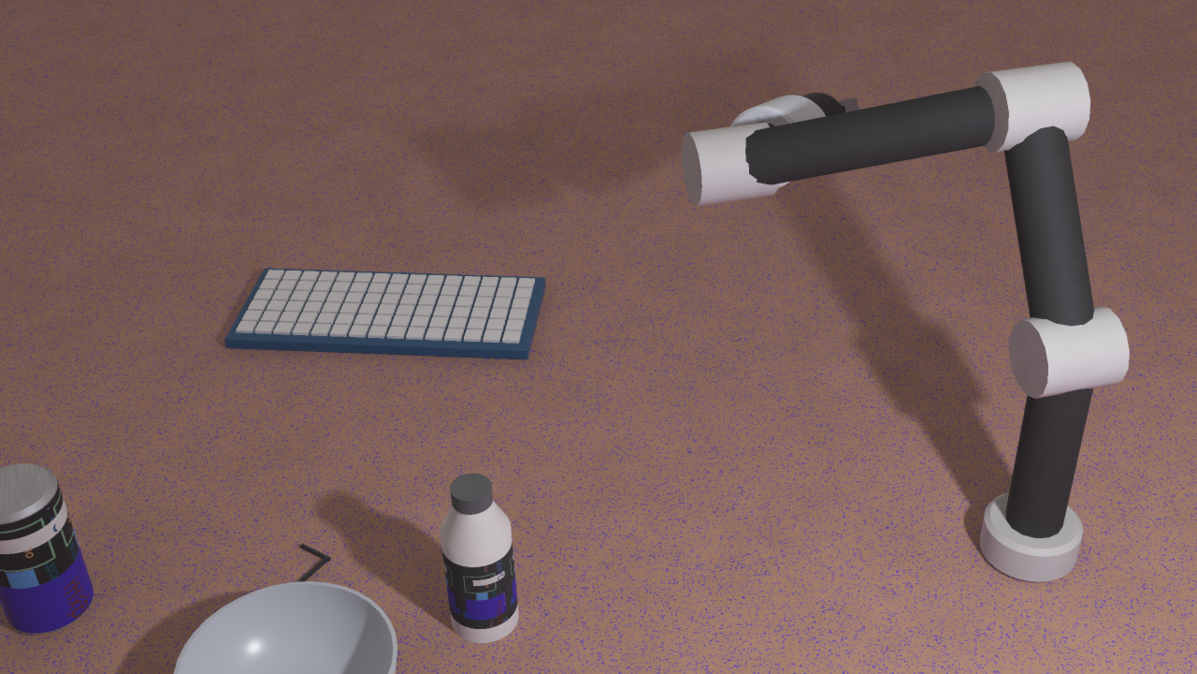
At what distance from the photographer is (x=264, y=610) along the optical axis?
1034 millimetres

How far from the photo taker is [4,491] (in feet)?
3.360

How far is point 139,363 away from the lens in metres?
1.361

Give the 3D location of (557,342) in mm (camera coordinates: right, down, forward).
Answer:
(-40, 5, 1370)

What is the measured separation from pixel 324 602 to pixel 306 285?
0.481 meters

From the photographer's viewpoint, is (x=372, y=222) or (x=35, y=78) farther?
(x=35, y=78)

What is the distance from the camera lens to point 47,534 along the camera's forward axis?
102.7 cm

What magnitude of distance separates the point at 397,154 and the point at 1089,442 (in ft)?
2.910

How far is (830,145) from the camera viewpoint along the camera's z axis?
3.381ft

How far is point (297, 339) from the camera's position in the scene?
4.471 feet

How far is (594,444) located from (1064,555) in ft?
1.332

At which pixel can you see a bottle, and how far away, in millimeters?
(479, 563), 1005 millimeters

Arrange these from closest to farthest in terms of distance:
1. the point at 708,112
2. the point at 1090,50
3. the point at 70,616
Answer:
the point at 70,616 → the point at 708,112 → the point at 1090,50

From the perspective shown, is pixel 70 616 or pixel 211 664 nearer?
pixel 211 664

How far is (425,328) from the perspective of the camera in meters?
1.367

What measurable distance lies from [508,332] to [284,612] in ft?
1.335

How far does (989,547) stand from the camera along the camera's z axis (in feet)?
3.591

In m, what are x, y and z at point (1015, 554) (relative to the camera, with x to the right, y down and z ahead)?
(0.321, 0.168, 1.074)
